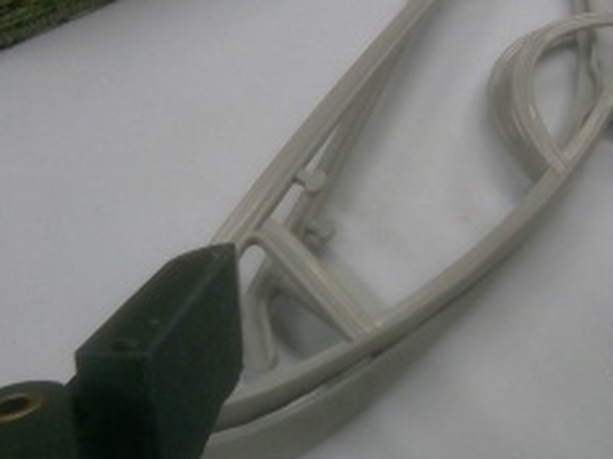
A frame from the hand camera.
(1) depth of the point at [593, 58]
Use a full sentence.
Solution: Seen from the camera, the point at [593, 58] lies at a depth of 0.257 meters.
(2) The point at [272, 131] is it farther from camera than the point at [147, 290]? Yes or no?
Solution: yes
(3) If you measured straight from the point at [163, 277] to the point at [82, 309] with a ruler, what would you get? Use a full sentence.
Solution: From the point at [163, 277] to the point at [82, 309] it is 0.147 meters.
(4) Which of the point at [572, 345] or the point at [82, 309] is the shorter distance from the camera? Use a full sentence.
Solution: Checking the point at [572, 345] against the point at [82, 309], the one with less depth is the point at [572, 345].
(5) The point at [163, 277] closer than the point at [389, 361]? Yes or no?
Solution: yes
